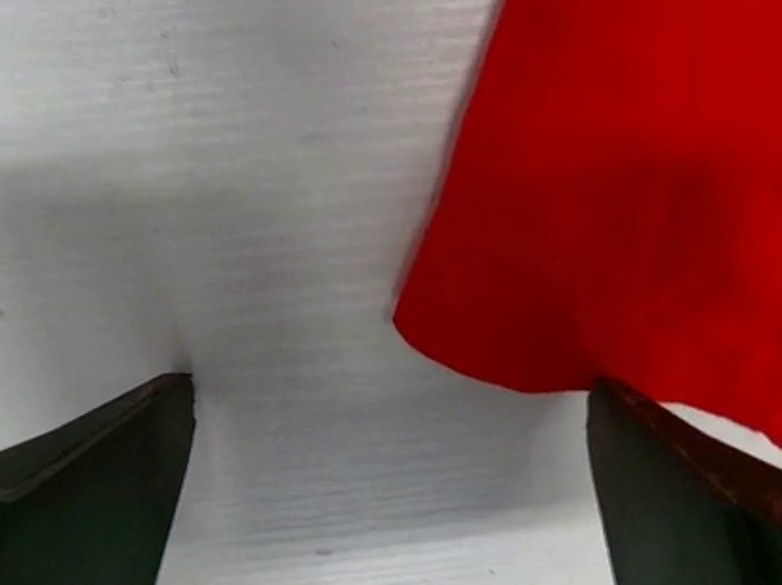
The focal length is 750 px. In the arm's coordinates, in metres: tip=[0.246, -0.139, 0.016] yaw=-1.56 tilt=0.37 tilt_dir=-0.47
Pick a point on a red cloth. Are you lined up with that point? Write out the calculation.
Red cloth: at (739, 195)
Going straight down, the gripper lands at: (381, 371)
Gap right in the picture: about 0.068 m
Gap up in the picture: about 0.036 m
Picture right, in the arm's axes = (cos(yaw), sin(yaw)) = (cos(-1.56), sin(-1.56)) = (0.011, -1.000)
Picture up, in the arm's axes = (-sin(yaw), cos(yaw)) = (1.000, 0.011)
Move = gap right * picture right + gap up * picture up = 0.068 * (0.011, -1.000) + 0.036 * (1.000, 0.011) = (0.037, -0.068) m
Goal = tip + move = (0.246, -0.139) + (0.037, -0.068) = (0.283, -0.207) m
Length of the move = sqrt(0.037^2 + (-0.068)^2) = 0.077 m
Lined up (within 0.02 m)? 0.077 >= 0.02, so no
